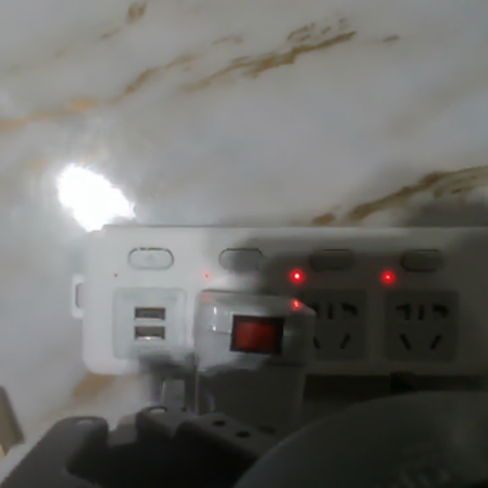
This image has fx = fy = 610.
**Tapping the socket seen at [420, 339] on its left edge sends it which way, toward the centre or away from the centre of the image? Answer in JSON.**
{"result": "away from the centre"}

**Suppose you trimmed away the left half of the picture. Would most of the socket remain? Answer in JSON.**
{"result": "yes"}

